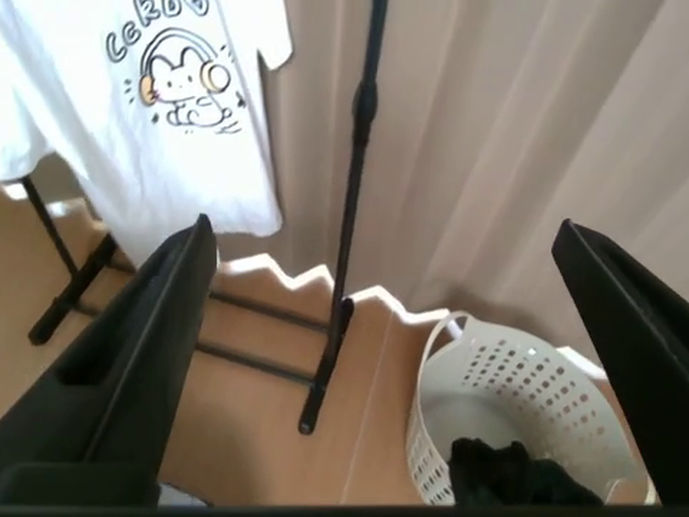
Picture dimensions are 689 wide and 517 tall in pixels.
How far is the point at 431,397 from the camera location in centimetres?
119.6

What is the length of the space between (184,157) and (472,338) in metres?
0.709

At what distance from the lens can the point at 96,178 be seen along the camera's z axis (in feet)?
2.516

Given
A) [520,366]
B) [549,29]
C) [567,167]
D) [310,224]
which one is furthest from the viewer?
[310,224]

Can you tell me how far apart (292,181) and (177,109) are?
0.351 m

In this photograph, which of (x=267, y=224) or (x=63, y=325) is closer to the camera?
(x=267, y=224)

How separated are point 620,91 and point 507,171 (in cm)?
24.9

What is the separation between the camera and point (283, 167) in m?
1.048

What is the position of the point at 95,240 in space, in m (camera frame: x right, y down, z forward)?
(-0.776, -0.057, 1.468)

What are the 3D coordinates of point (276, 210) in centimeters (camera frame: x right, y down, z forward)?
(-14.3, -10.3, 100.2)

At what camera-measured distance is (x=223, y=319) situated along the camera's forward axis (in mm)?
1343

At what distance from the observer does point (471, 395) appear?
1237 mm

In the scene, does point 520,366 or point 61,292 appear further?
point 61,292

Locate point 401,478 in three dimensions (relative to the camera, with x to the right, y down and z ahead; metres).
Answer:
(0.139, 0.534, 1.127)

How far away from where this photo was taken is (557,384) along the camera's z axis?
1.054 m

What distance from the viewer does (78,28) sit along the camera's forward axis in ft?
2.011

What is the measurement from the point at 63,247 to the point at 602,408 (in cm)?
134.4

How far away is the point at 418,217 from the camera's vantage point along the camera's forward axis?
1.109 meters

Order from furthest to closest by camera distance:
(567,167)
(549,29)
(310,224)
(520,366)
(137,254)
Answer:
1. (310,224)
2. (520,366)
3. (137,254)
4. (567,167)
5. (549,29)

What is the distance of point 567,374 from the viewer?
102.3cm

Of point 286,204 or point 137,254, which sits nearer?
point 137,254

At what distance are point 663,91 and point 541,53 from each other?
7.67 inches

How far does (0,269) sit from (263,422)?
907 millimetres
